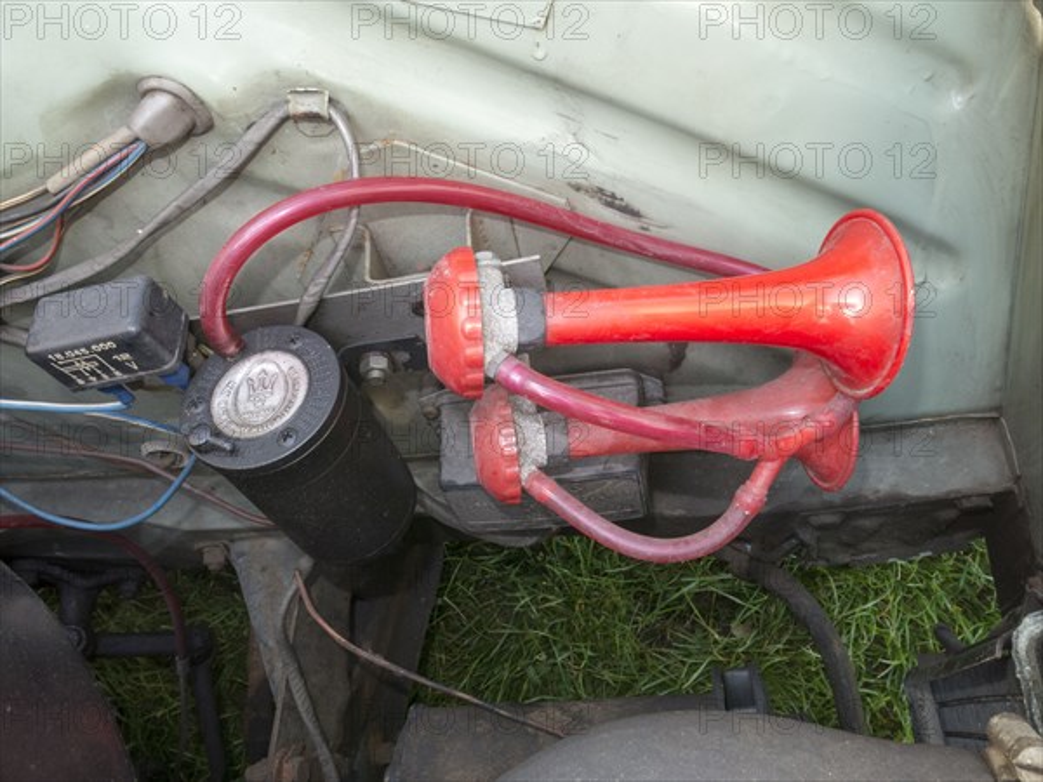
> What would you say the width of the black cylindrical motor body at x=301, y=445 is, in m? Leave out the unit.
0.066
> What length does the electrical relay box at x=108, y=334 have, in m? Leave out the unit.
0.067
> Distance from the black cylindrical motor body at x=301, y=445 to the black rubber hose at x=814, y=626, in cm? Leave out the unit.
31.1
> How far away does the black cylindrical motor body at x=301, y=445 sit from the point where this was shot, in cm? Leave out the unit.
60.1
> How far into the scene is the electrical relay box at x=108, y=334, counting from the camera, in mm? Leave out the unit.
598
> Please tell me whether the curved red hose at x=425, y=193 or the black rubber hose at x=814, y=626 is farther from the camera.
black rubber hose
